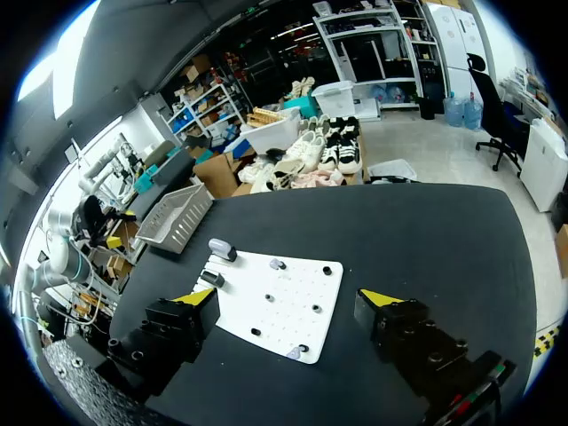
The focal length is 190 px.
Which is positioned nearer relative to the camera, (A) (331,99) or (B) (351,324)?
(B) (351,324)

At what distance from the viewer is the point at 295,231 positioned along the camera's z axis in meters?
0.371

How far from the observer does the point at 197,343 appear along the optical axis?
0.223 feet

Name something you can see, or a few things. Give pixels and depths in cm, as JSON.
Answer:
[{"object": "case", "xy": [221, 250], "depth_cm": 34.2}, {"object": "box", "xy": [175, 223], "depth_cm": 47.5}]

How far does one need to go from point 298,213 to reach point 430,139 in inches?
83.97

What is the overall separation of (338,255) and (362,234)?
0.056m

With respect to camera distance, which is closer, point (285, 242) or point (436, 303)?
point (436, 303)

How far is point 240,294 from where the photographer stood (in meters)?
0.312

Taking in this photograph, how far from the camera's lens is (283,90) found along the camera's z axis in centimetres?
299.8

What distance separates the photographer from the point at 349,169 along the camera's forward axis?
77.3 centimetres

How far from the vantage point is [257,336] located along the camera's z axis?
246 millimetres

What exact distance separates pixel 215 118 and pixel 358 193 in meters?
4.035

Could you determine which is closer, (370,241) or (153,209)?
(370,241)

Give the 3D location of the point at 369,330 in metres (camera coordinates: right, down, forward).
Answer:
(0.042, 0.055, 0.077)

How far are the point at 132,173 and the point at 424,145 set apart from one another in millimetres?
2769

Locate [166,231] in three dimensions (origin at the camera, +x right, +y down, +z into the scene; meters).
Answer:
(-0.502, 0.035, 0.658)

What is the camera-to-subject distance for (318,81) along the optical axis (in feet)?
8.693

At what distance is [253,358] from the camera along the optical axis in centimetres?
23.0
